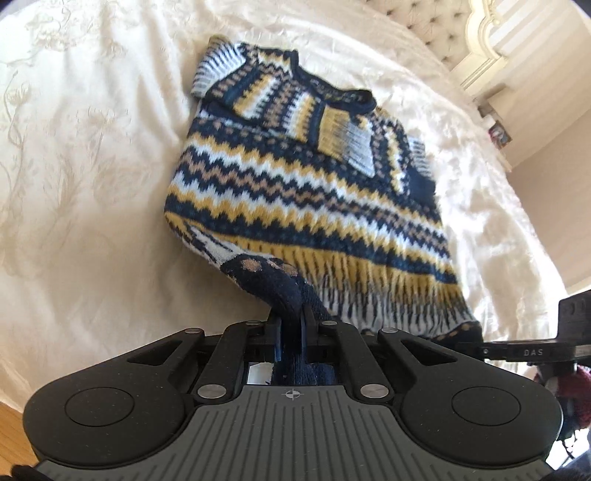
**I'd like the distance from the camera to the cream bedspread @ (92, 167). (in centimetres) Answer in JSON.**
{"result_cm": 18.9}

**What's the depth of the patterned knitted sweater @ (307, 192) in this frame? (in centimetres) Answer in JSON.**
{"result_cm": 28.8}

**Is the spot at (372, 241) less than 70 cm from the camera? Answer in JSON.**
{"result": true}

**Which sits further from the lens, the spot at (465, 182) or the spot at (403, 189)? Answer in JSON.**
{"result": "spot at (465, 182)"}

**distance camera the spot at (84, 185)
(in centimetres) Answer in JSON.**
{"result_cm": 18.0}

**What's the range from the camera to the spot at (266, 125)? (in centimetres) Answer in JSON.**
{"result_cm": 30.0}

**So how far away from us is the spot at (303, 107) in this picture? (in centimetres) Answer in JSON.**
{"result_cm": 35.4}

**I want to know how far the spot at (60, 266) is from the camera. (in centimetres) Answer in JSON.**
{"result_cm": 15.1}

